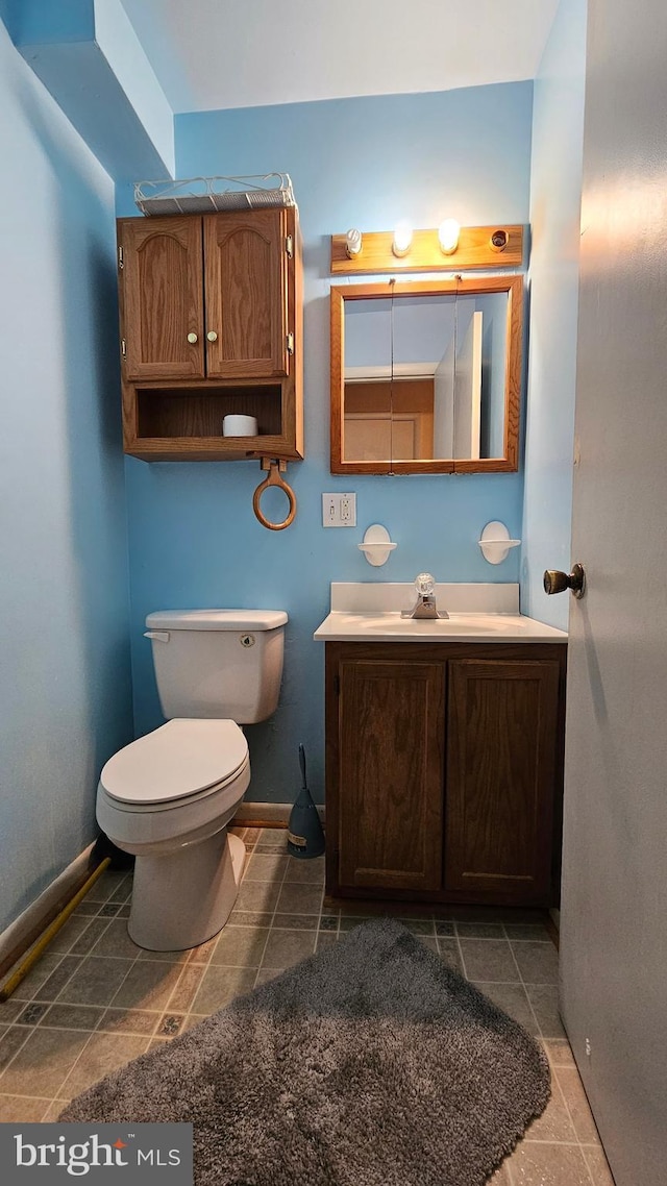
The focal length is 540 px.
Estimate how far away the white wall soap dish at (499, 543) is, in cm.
177.2
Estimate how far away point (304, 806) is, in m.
1.757
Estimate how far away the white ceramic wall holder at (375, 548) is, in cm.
179.6
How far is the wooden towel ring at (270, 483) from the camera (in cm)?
175.0
